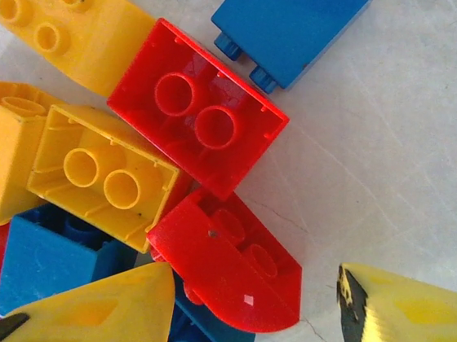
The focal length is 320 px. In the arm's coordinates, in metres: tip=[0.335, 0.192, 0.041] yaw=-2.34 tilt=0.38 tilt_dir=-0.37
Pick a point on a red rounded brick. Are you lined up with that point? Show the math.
Red rounded brick: at (229, 268)
Where the gripper would land: (255, 279)
Gap right in the image ≈ -0.006 m
Gap up in the image ≈ 0.004 m
Image right, in the arm's axes = (cos(yaw), sin(yaw)) = (cos(-2.34), sin(-2.34)) = (-0.696, -0.718)
Image up, in the arm's axes = (-sin(yaw), cos(yaw)) = (0.718, -0.696)
Move = gap right × image right + gap up × image up = -0.006 × (-0.696, -0.718) + 0.004 × (0.718, -0.696) = (0.007, 0.002) m
New position = tip + move = (0.335, 0.192) + (0.007, 0.002) = (0.342, 0.194) m
Distance to move = √(0.007² + 0.002²) = 0.007 m
Lined up (within 0.02 m)? 0.007 < 0.02, so yes
